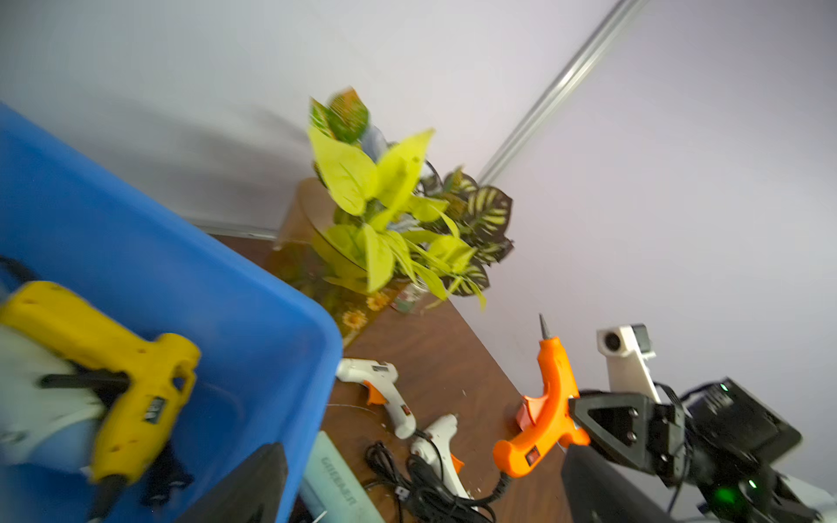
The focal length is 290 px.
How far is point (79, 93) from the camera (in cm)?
26.4
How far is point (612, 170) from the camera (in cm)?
64.5
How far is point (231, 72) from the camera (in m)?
0.316
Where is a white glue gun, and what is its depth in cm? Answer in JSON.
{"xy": [370, 373], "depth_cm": 39.3}
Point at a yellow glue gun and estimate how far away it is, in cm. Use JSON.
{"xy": [135, 449], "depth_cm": 18.7}
